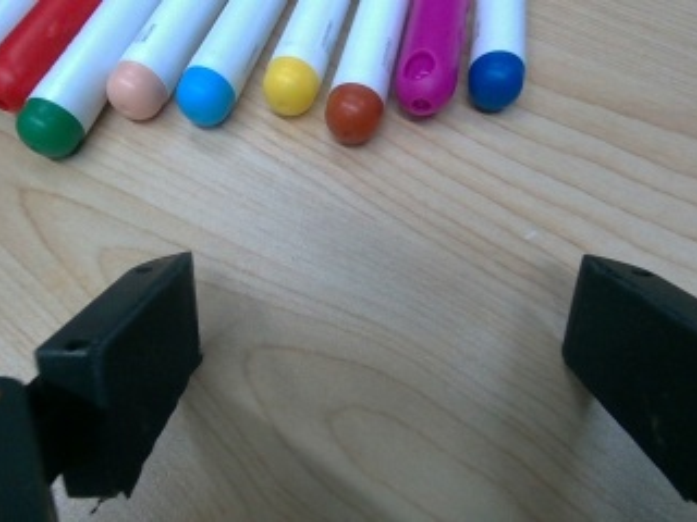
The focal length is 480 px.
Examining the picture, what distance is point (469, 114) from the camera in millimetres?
136

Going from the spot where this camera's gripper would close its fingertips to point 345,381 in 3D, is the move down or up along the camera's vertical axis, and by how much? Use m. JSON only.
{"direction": "down", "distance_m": 0.019}

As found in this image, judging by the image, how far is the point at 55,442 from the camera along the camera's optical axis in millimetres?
61

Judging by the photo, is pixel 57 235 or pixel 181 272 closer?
pixel 181 272

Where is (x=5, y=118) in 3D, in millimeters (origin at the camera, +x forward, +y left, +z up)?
(132, 98, 41)

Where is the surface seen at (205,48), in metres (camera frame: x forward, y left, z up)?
(0.126, 0.038, 0.057)

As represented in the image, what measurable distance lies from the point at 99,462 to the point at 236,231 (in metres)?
0.064

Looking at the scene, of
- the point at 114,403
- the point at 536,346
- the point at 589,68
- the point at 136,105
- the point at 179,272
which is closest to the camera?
the point at 114,403

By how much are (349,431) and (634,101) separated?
0.408 feet

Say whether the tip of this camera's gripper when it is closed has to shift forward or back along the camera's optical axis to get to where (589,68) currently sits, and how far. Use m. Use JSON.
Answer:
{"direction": "forward", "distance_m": 0.033}

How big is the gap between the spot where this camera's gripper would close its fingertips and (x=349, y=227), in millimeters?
16

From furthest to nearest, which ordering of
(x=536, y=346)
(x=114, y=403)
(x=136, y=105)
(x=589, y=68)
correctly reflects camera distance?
(x=589, y=68), (x=136, y=105), (x=536, y=346), (x=114, y=403)

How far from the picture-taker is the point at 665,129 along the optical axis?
13.4cm

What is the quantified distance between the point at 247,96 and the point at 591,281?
0.103 m

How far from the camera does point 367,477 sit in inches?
3.60

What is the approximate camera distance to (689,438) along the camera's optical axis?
0.212 feet

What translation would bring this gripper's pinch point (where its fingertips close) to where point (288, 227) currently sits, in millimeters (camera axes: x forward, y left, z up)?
(4, 20, 15)

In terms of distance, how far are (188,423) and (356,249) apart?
5.3 centimetres

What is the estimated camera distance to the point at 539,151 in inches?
5.11

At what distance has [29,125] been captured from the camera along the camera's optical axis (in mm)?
115

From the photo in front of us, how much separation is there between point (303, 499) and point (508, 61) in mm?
116

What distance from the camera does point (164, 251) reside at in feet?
0.371

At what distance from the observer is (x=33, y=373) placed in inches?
3.90

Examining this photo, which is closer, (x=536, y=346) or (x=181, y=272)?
(x=181, y=272)

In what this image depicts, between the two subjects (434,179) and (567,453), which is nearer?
(567,453)

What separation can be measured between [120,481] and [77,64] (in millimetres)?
108

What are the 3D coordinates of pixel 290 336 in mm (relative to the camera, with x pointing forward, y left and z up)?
(104, 13, -17)
